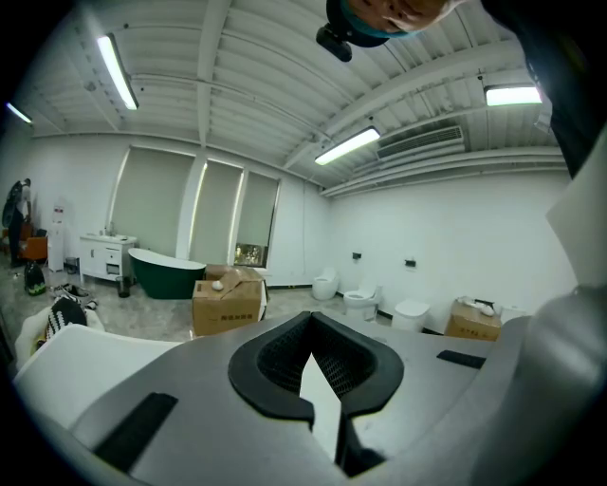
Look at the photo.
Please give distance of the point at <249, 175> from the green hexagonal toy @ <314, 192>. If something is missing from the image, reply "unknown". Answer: unknown
Depth to the toilets @ <360, 299>, please. If something is missing from the image, reply "unknown". Answer: about 2.00 m
Where in the image do you see any box, and how far from the camera (in metres)? If something is missing from the image, reply "unknown". Answer: <227, 301>, 1.29 m
